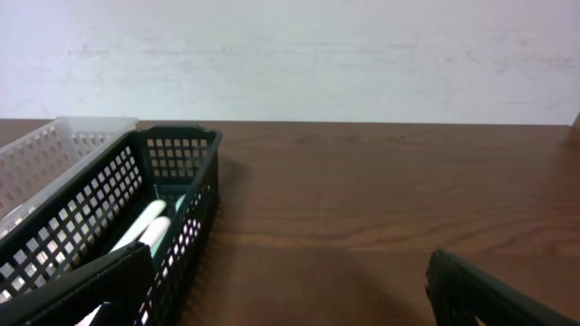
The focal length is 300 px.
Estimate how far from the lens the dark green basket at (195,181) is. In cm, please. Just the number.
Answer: 29.8
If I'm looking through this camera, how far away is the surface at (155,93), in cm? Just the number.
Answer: 58.7
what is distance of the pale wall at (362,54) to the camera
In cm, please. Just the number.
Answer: 53.2
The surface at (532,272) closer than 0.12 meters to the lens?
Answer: No.
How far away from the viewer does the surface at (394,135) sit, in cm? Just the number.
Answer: 56.3
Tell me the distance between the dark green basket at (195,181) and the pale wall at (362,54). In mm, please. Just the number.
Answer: 392
